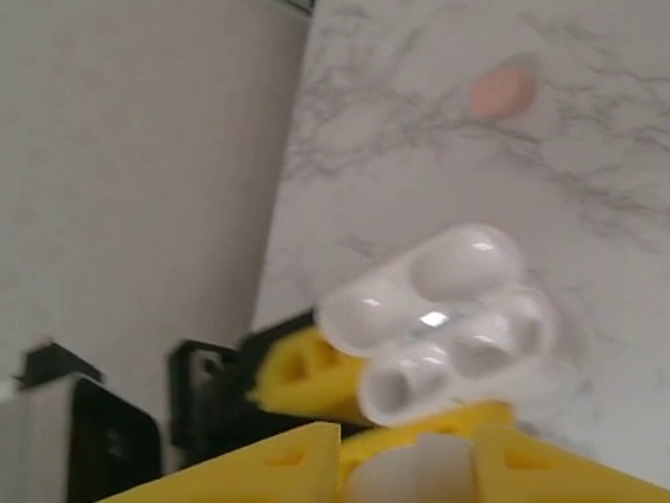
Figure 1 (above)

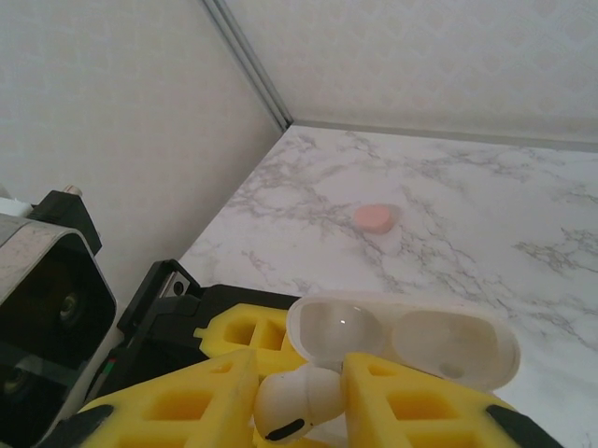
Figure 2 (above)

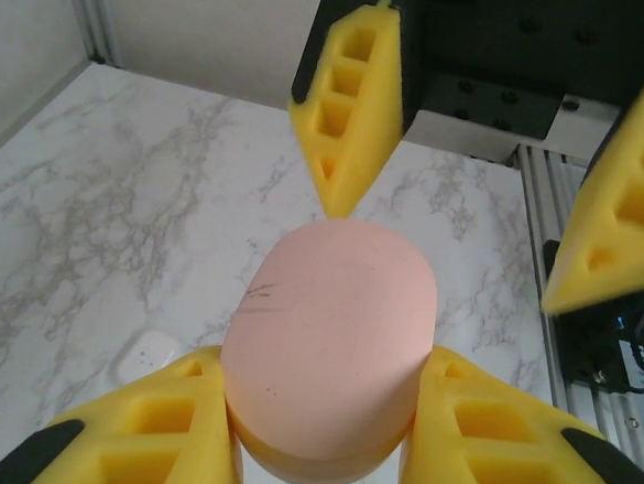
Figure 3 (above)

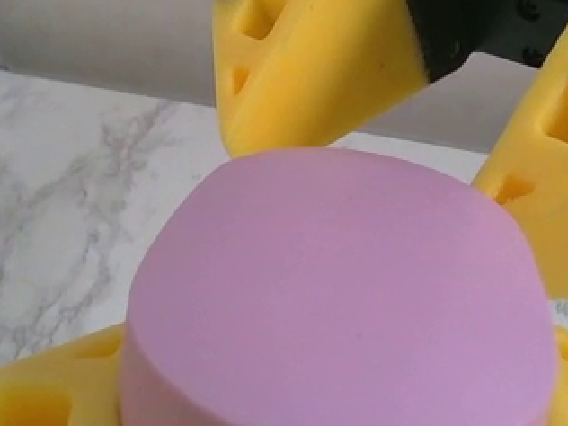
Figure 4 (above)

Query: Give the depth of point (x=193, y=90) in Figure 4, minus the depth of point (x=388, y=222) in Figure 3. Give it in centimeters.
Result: 20.0 cm
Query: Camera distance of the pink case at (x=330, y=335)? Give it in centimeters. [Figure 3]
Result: 7.5 cm
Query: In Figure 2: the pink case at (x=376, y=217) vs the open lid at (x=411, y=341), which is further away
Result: The pink case
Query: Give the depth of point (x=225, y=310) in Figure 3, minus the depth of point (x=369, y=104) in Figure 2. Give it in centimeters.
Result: -26.4 cm
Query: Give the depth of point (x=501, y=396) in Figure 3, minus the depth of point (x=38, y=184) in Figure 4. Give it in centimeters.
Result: -53.0 cm
